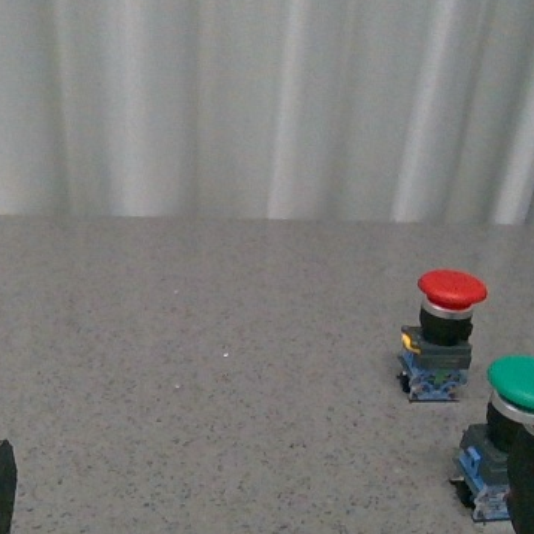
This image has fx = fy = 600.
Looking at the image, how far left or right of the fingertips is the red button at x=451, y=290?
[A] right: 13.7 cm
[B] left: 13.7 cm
A
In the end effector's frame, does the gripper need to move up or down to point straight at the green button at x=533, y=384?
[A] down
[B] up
A
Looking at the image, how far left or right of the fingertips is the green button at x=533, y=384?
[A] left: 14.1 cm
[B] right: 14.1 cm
B
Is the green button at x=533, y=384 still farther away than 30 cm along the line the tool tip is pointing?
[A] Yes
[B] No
B
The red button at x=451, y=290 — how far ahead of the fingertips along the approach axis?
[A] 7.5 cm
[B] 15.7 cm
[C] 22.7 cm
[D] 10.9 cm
C
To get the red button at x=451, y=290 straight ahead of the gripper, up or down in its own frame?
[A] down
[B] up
A
